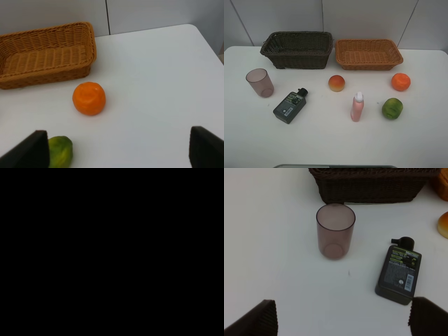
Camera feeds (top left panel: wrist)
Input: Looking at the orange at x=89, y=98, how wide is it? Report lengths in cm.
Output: 7.2 centimetres wide.
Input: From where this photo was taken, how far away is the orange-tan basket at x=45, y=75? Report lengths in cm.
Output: Approximately 51.0 centimetres.
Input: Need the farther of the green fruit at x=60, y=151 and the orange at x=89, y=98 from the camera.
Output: I think the orange.
